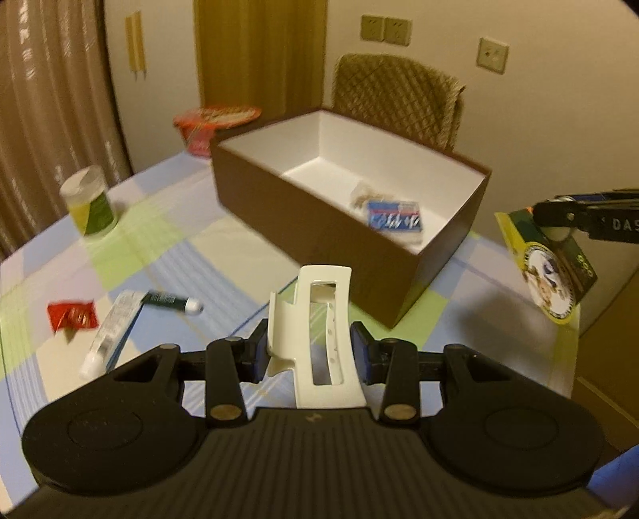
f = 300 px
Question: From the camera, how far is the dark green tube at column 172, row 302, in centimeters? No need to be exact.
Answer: Approximately 32 cm.

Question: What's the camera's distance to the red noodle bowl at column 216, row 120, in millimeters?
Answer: Approximately 524 mm.

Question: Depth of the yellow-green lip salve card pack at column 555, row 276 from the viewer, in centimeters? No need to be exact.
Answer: Approximately 15 cm.

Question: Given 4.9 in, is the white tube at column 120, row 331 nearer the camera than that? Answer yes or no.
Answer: No.

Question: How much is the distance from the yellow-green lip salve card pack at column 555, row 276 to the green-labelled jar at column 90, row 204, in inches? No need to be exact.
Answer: Approximately 22 in.

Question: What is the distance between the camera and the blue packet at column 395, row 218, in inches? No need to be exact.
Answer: Approximately 16 in.

